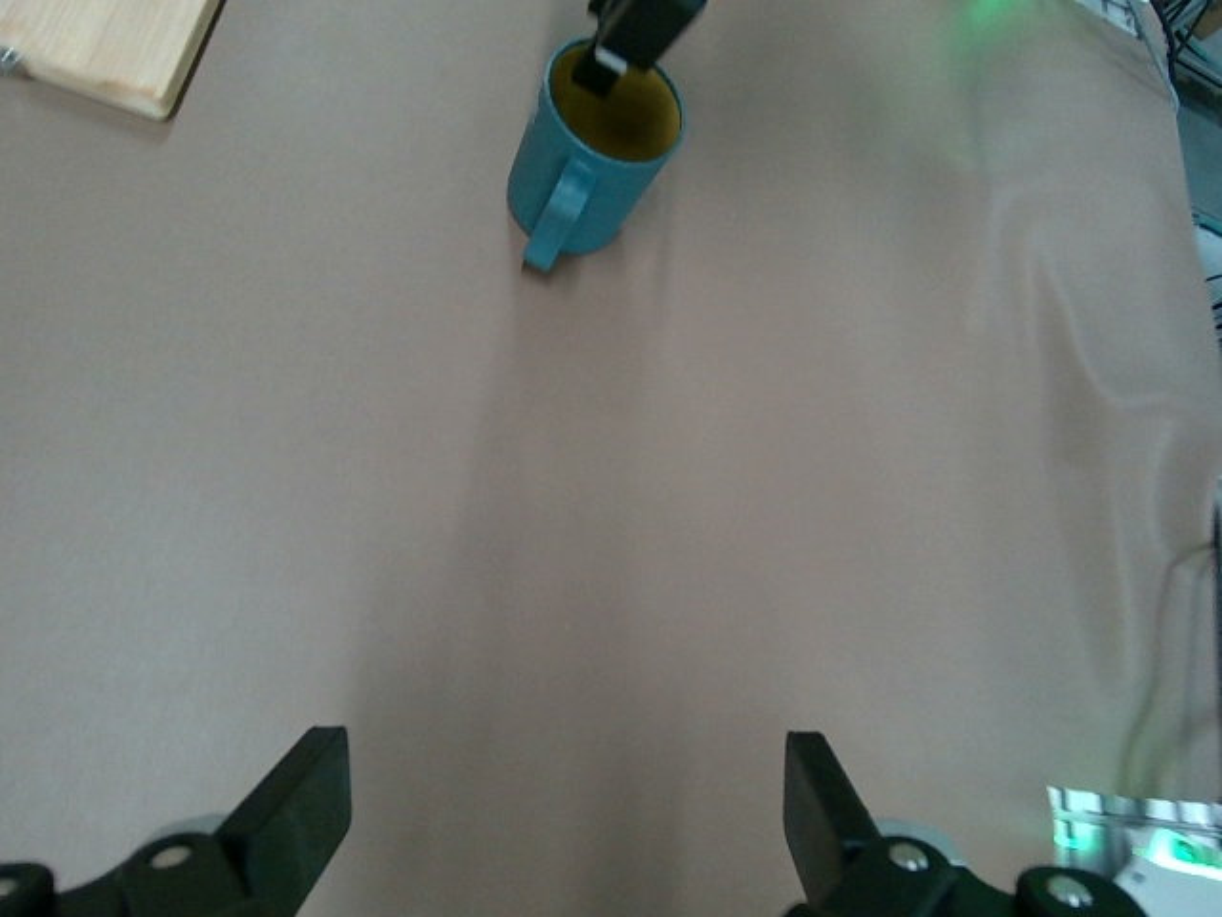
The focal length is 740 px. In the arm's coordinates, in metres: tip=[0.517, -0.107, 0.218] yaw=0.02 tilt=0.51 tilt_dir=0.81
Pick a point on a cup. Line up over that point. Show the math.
Cup: pixel (594, 161)
Spot straight below the gripper: (434, 704)
Error right in the picture ≈ 0.058 m
Error up in the picture ≈ 0.271 m
Picture right, in the arm's axes = (cos(yaw), sin(yaw)) = (cos(0.02), sin(0.02)) = (1.000, 0.020)
Picture up, in the arm's axes = (-sin(yaw), cos(yaw)) = (-0.020, 1.000)
Move = error right × picture right + error up × picture up = 0.058 × (1.000, 0.020) + 0.271 × (-0.020, 1.000) = (0.053, 0.272) m
Target = tip + move = (0.517, -0.107) + (0.053, 0.272) = (0.570, 0.165) m
Length of the move = √(0.053² + 0.272²) = 0.277 m
Lined up before the move (within 0.02 m)? 0.277 ≥ 0.02, so no
